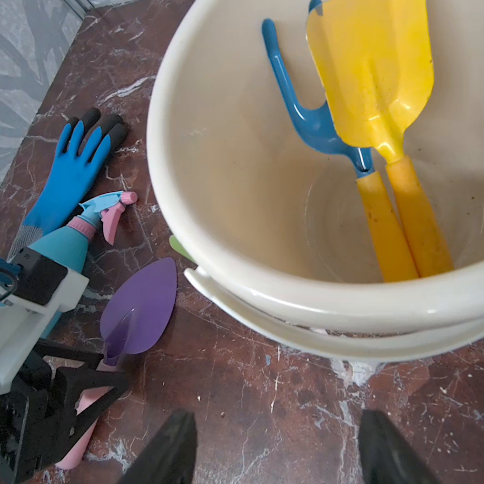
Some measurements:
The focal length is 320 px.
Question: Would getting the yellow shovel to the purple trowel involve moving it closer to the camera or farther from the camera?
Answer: farther

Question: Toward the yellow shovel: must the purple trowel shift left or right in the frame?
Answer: right

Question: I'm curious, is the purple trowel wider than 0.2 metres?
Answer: no

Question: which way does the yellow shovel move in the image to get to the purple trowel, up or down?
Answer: down

